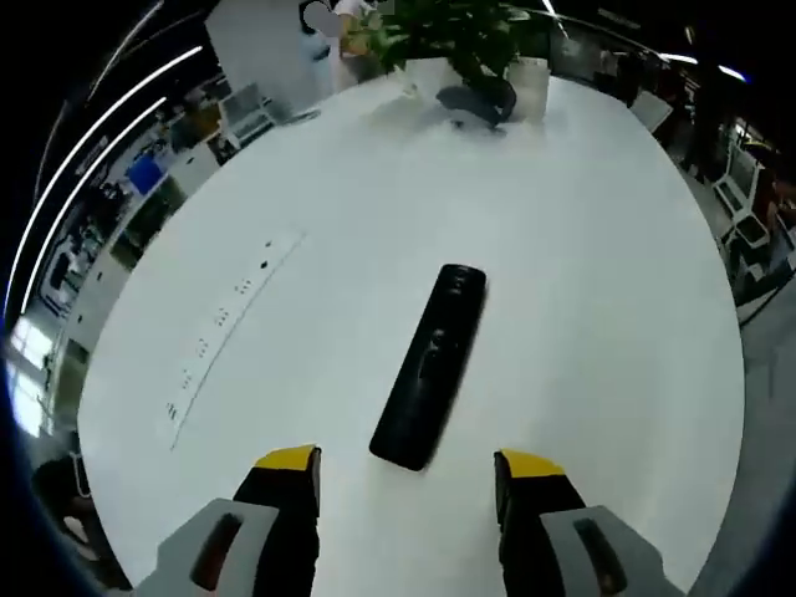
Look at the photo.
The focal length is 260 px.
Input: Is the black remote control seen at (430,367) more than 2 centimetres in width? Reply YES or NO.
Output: YES.
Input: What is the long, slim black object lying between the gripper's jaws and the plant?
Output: A remote control
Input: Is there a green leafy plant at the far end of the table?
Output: Yes
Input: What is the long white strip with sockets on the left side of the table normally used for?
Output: Plugging in electrical devices
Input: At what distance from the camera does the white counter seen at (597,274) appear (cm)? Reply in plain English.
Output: Along the camera's viewing axis, the white counter seen at (597,274) is 19.7 centimetres out.
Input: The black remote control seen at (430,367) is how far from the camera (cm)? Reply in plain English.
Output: Looking through the camera, the black remote control seen at (430,367) is about 17.2 centimetres away.
